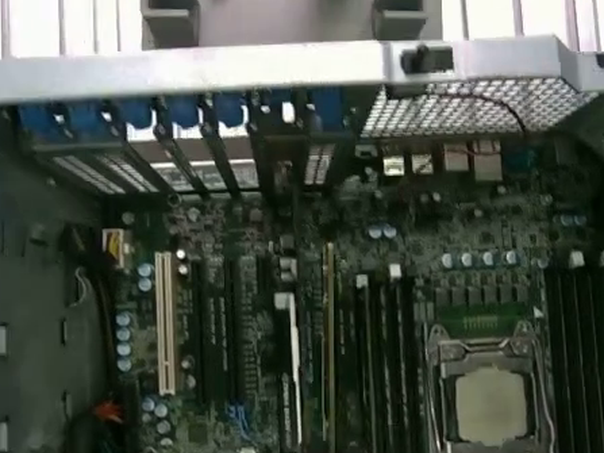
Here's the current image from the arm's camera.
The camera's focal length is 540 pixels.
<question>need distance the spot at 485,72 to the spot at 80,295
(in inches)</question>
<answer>9.1 in</answer>
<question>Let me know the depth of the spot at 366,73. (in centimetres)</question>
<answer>That's 20.0 cm.</answer>
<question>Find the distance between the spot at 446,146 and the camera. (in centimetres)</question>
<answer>Approximately 32.3 cm.</answer>
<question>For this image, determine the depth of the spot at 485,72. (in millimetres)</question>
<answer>It's about 201 mm away.</answer>
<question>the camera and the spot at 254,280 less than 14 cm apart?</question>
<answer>no</answer>
